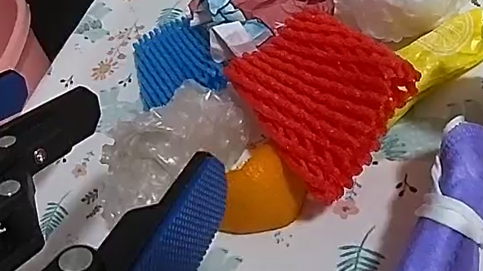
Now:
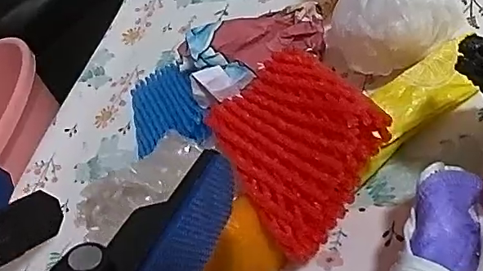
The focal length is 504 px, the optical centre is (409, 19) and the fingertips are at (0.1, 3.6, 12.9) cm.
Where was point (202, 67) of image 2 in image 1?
[220, 22]
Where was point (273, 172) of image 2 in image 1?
[300, 120]
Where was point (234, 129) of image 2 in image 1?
[256, 80]
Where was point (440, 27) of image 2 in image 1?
[451, 0]
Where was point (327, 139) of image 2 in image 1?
[359, 90]
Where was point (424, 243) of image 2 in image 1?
[452, 184]
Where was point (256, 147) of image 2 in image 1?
[281, 97]
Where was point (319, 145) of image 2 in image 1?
[351, 95]
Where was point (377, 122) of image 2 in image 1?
[408, 76]
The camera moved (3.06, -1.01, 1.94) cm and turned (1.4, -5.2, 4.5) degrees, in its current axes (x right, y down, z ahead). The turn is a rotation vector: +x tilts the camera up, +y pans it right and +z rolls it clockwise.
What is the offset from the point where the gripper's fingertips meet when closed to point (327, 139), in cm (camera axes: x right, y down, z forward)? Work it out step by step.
In image 1: (359, 90)
Lens distortion: small
With the camera's turn undone = (359, 90) rotated by (-1.4, 5.2, -4.5) degrees = (411, 104)
Shift in x = 411 − 327 = 84 px
Pixels from centre = 411 − 409 = 2 px
Depth = (focal length × move right − pixels from centre × move ahead) ÷ shift = (504 × 3.06 − 2 × 1.94) ÷ 84 = (1542.24 − 3.88) ÷ 84 = 1538.36 ÷ 84 = 18.3 cm
Right of the camera = (x − centre x) × depth ÷ focal length = (327 − 409) × 18.3 ÷ 504 = -3.0 cm
Down from the camera = (y − centre y) × depth ÷ focal length = (139 − 19) × 18.3 ÷ 504 = 4.4 cm
Offset = (right, down, depth) − fingertips = (-3.0, 4.4, 18.3) − (0.1, 3.6, 12.9) = (-3.1, 0.8, 5.4) cm
If I closed now, would that point be between the fingertips? no
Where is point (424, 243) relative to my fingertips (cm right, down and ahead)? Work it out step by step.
In image 1: (452, 184)
Lens distortion: noticeable, but triangulation still works here
With the camera's turn undone = (452, 184) rotated by (-1.4, 5.2, -4.5) degrees = (513, 194)
Shift in x = 513 − 424 = 89 px
Pixels from centre = 513 − 409 = 104 px
Depth = (focal length × move right − pixels from centre × move ahead) ÷ shift = (504 × 3.06 − 104 × 1.94) ÷ 89 = (1542.24 − 201.76) ÷ 89 = 1340.48 ÷ 89 = 15.1 cm
Right of the camera ≈ 0.5 cm
Down from the camera ≈ 7.2 cm
Offset = (right, down, depth) − fingertips = (0.5, 7.2, 15.1) − (0.1, 3.6, 12.9) = (0.4, 3.6, 2.2) cm
If I closed now, would that point be between the fingertips? no
